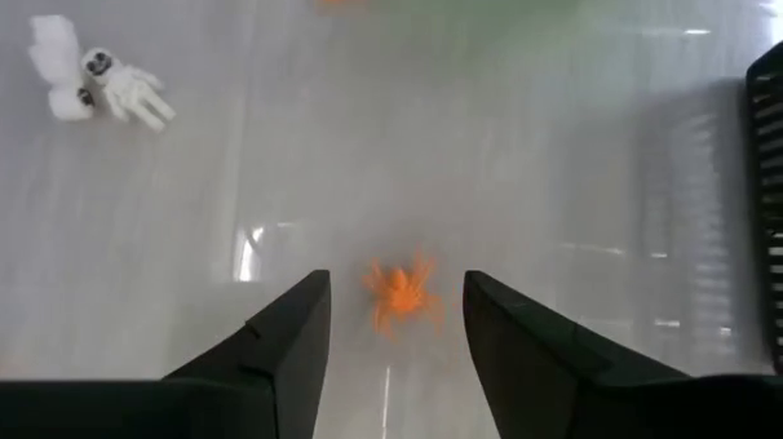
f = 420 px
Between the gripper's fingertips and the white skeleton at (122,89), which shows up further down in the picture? The gripper's fingertips.
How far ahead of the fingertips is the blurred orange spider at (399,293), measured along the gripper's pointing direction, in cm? 4.4 cm.
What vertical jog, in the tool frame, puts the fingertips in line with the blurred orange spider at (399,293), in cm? Down: 2.5 cm.
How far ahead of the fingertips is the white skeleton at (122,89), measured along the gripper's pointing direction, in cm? 5.8 cm.
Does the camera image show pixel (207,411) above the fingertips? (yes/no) No.
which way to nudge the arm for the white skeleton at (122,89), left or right Left.
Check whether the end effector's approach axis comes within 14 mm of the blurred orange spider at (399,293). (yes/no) No.
